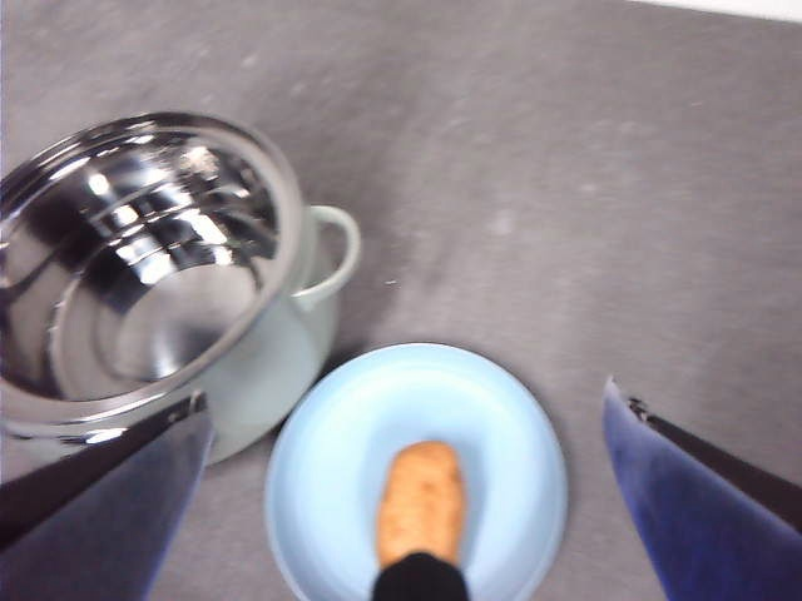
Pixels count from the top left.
Measure the gap from the fingertips to the plate @ [402, 395]. No need to be exact. About 12 in
